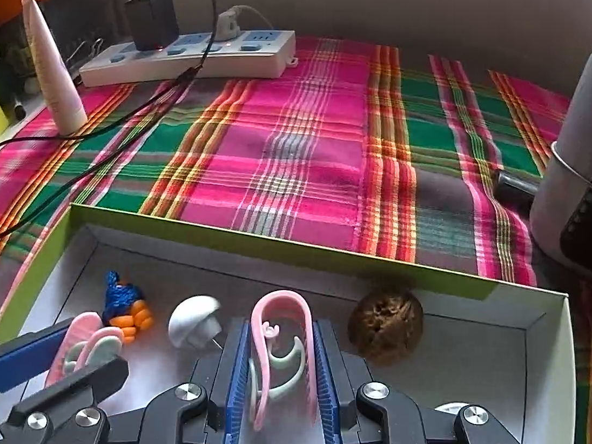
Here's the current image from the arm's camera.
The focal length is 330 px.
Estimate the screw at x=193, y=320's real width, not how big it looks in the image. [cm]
~2.0 cm.

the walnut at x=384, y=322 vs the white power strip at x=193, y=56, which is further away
The white power strip.

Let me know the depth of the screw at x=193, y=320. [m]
~0.122 m.

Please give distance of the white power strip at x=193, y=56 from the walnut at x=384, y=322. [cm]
~29.1 cm.

